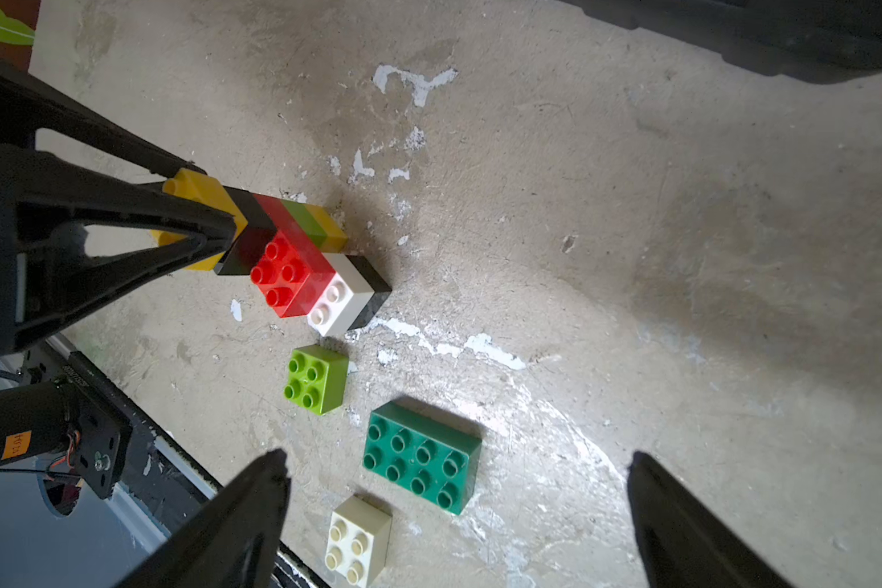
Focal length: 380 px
The lateral move that lines the hand up with the white square at [358, 535] is 5 centimeters to the left.
The distance separating the dark green brick at [419, 454] from the fingertips is 12 centimeters.
In the tool frame, the up-or-down offset from the tool line to the white square at [358, 535] is 15 centimeters down.
